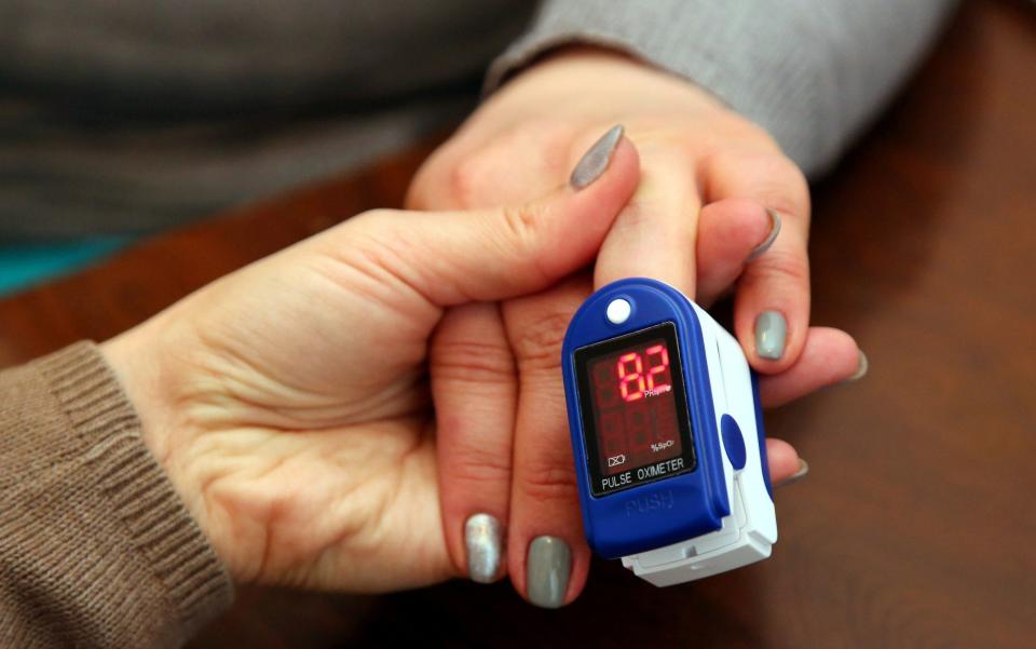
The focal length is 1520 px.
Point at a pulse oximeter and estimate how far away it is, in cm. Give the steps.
Location: (666, 436)
Edge pixels: (623, 281), (705, 575)
Size in the image = √((705 - 623)² + (575 - 281)²) = 305 px
Real size ≈ 6.2 cm
Depth = focal length · real size / size in the image = 1520 · 6.2 / 305 = 30.9 cm
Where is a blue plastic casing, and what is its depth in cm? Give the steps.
Location: (665, 494)
Edge pixels: (637, 278), (658, 545)
Size in the image = √((658 - 637)² + (545 - 278)²) = 268 px
Real size ≈ 5.4 cm
Depth = focal length · real size / size in the image = 1520 · 5.4 / 268 = 30.6 cm
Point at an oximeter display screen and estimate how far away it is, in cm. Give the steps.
Location: (635, 408)
Edge pixels: (635, 333), (635, 484)
Size in the image = 484 - 333 = 151 px
Real size ≈ 3.1 cm
Depth = focal length · real size / size in the image = 1520 · 3.1 / 151 = 31.2 cm
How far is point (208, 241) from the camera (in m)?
0.457
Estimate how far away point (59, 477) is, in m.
0.340
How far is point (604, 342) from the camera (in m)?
0.317
